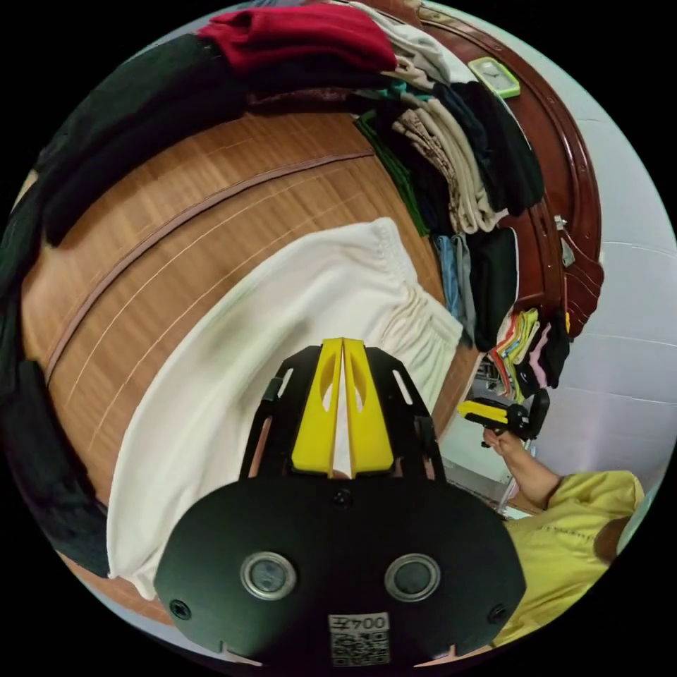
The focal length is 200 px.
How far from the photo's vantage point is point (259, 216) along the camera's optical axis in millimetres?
210

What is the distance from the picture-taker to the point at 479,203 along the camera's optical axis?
0.268m

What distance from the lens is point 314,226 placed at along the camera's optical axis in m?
0.257

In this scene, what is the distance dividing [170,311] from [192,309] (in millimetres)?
26

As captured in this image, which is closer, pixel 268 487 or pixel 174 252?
pixel 268 487

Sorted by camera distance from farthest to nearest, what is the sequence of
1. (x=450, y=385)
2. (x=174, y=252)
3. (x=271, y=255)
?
(x=450, y=385), (x=271, y=255), (x=174, y=252)

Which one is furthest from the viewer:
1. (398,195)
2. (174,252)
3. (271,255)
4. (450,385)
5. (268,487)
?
(450,385)

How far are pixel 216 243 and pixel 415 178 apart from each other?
1.330 feet

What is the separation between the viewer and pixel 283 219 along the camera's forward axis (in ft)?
0.753

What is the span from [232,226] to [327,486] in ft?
0.880

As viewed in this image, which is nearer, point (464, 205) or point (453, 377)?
point (464, 205)

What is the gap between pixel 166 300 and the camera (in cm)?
16.5

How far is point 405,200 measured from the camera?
1.156 feet

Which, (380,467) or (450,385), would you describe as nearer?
(380,467)

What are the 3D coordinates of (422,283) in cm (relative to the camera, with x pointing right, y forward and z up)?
(18.6, 41.6, 14.2)

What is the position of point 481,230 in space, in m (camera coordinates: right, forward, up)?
(0.310, 0.328, 0.253)

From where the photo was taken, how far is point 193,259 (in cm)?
17.6

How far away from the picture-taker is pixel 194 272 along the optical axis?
0.180 meters

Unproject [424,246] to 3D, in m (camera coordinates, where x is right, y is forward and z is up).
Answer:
(0.193, 0.403, 0.229)

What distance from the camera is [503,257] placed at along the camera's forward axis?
1.185 feet

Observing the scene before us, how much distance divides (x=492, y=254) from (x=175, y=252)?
1.823 feet

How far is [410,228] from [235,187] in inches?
13.65

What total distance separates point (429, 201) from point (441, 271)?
177 millimetres
